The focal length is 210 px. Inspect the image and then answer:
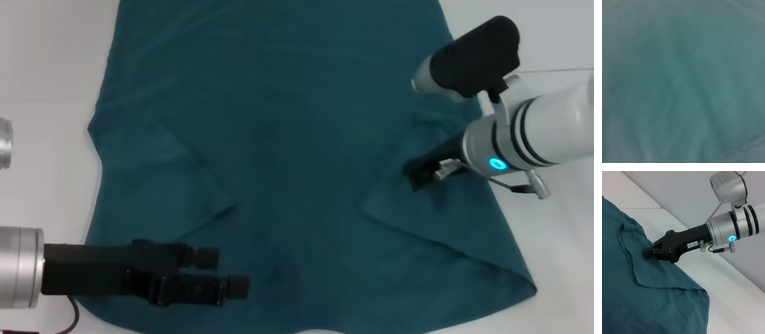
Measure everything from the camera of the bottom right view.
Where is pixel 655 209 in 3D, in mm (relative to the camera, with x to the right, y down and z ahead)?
(-104, -161, 777)

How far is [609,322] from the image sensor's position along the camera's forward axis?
0.276m

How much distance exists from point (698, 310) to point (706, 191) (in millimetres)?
500

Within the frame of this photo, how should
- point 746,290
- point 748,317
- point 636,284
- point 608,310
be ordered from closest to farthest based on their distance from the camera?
point 608,310 → point 636,284 → point 748,317 → point 746,290

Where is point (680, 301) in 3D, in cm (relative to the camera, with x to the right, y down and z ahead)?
(-0.5, 9.8, 41.3)

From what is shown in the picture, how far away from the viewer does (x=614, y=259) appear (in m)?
0.389

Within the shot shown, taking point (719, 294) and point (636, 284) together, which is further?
point (719, 294)

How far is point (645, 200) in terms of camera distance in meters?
0.787

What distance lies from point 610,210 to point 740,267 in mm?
510

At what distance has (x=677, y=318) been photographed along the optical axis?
0.365 m

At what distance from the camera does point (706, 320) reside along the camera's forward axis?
412mm

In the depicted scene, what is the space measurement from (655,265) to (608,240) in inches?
4.44

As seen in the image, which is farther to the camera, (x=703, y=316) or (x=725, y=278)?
(x=725, y=278)

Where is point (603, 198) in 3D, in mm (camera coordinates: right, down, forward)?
(-222, -148, 567)

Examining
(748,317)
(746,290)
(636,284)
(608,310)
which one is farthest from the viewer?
(746,290)

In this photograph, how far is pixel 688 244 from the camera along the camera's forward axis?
1.470ft

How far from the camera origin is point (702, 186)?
78.3 cm

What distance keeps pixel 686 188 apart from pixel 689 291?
0.481 meters

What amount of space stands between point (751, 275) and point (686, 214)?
1.116ft

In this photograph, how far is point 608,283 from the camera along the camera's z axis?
0.330 m

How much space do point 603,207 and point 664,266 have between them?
0.736ft

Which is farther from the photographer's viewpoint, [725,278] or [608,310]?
[725,278]

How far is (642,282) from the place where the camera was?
0.385 m
